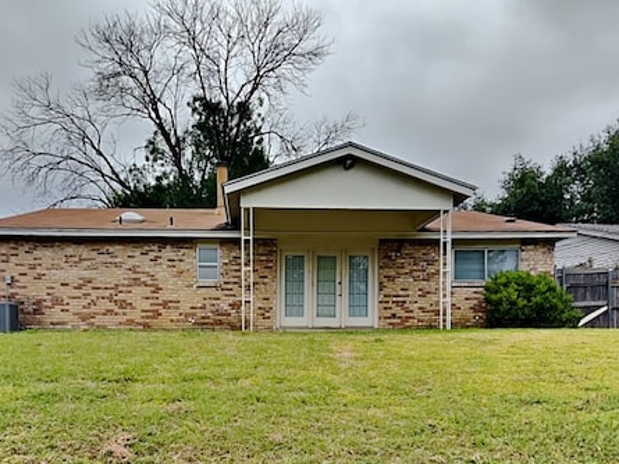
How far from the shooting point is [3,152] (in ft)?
75.1

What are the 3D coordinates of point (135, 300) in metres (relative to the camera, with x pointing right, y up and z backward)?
(-4.20, -1.66, -11.92)

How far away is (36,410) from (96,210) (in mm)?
12457

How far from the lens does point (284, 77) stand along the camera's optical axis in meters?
26.9

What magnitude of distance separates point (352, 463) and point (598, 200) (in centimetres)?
3049

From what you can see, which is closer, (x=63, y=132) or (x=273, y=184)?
(x=273, y=184)

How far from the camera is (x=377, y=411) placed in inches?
176

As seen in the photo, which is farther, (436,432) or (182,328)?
(182,328)

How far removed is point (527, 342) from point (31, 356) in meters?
7.47

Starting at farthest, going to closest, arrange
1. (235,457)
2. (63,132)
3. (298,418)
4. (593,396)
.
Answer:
(63,132)
(593,396)
(298,418)
(235,457)

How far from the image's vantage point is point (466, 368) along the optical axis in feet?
20.5

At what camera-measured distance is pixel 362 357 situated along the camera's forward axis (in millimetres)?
7085

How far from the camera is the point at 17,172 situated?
23.5 m

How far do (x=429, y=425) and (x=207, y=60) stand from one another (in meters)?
25.8

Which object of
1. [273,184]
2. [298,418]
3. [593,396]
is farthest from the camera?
[273,184]

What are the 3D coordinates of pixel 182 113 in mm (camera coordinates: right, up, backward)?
(-6787, 6353, -26726)

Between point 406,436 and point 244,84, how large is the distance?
1009 inches

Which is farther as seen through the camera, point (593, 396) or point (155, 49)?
point (155, 49)

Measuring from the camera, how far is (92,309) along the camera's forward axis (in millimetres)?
11780

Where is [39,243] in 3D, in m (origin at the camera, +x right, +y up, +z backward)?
(-6.49, -0.28, -11.71)

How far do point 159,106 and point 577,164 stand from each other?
961 inches

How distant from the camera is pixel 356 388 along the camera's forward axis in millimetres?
5263

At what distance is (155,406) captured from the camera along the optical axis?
14.5 ft
